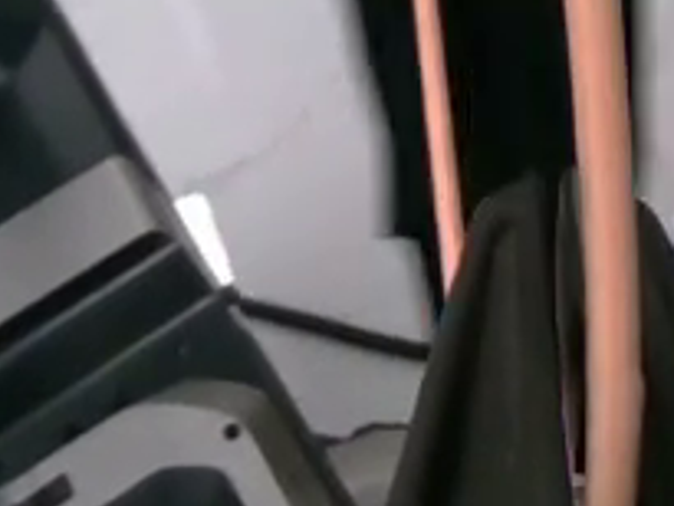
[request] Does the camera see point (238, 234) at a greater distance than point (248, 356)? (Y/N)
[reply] Y.
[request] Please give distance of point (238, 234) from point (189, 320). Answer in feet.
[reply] ~2.9ft.
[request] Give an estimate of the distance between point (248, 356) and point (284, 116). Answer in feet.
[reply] ~3.3ft.
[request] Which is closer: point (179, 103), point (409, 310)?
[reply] Point (409, 310).
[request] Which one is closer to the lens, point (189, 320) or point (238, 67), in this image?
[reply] Point (189, 320).
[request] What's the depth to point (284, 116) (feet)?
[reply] ~4.9ft.
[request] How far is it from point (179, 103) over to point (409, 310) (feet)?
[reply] ~1.6ft.
